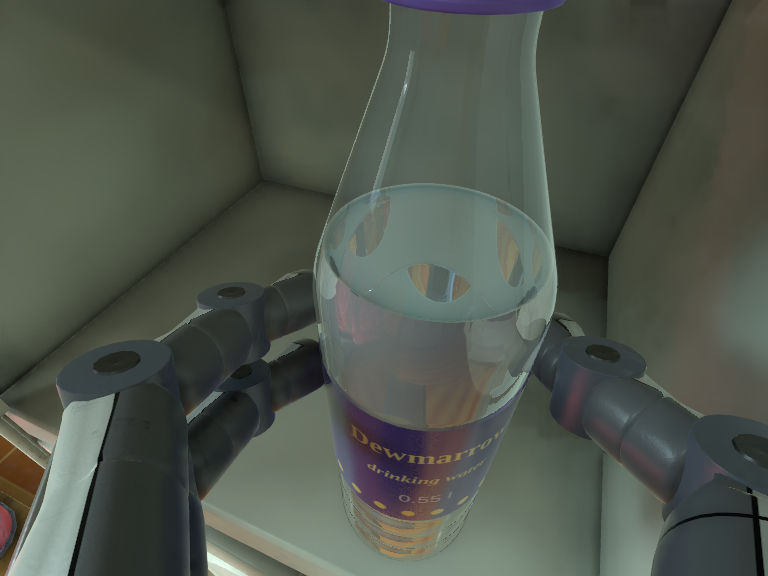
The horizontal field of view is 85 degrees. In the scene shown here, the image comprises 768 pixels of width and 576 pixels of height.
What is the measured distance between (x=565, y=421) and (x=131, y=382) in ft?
0.30

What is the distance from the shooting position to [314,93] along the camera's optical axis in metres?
0.39

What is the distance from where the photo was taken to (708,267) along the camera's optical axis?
0.600 ft

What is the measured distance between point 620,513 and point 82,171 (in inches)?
15.19

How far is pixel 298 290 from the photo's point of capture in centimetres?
11.2

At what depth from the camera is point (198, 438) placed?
91 mm

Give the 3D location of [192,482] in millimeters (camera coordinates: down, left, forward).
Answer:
(40, 39, 85)

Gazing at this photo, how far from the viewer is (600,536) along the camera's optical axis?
0.22 metres

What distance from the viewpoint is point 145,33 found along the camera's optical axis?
0.31m

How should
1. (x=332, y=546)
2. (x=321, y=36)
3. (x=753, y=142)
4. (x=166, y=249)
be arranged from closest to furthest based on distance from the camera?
(x=753, y=142) < (x=332, y=546) < (x=321, y=36) < (x=166, y=249)

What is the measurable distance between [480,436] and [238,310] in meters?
0.07

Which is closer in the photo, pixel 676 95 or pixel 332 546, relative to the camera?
pixel 332 546

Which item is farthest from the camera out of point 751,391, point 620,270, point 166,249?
point 166,249

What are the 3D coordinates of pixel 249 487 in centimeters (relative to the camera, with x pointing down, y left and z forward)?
(11.2, 7.6, 23.6)

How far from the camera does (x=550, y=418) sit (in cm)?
26.8

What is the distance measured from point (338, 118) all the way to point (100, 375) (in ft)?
1.22

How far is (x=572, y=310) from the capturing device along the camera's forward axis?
0.34m

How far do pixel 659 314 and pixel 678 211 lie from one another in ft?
0.21

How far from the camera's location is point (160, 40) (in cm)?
32.2

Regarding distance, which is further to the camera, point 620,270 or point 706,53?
point 620,270

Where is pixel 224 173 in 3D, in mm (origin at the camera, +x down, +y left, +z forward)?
(-116, 161, 425)

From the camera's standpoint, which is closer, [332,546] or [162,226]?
[332,546]

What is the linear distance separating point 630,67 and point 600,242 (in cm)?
14.5
